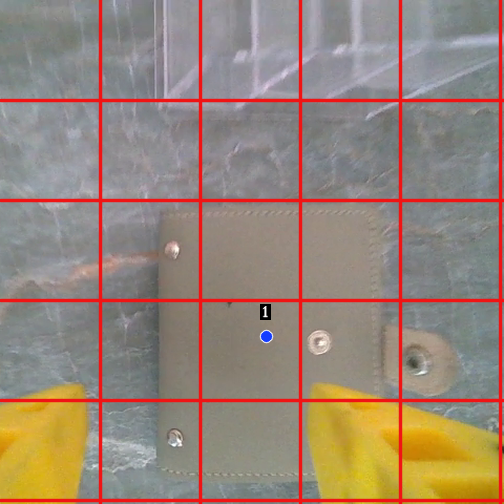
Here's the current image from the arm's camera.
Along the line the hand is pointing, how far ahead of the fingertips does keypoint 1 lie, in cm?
5.6
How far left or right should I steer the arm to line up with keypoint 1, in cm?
2.6 to the right
